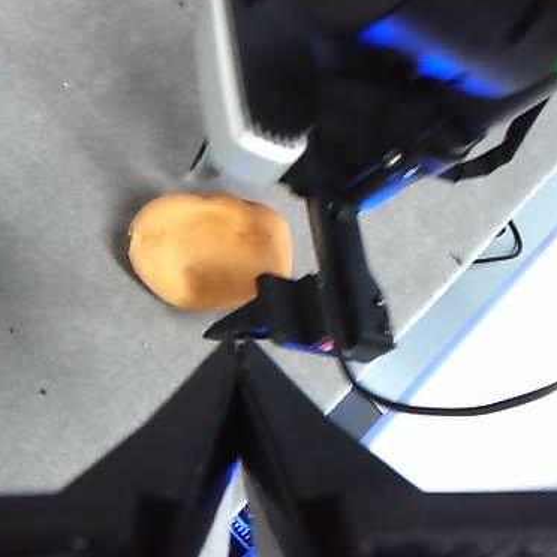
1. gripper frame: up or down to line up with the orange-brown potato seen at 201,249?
down
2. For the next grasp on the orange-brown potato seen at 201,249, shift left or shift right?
left
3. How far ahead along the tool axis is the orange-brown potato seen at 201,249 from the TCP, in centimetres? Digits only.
24
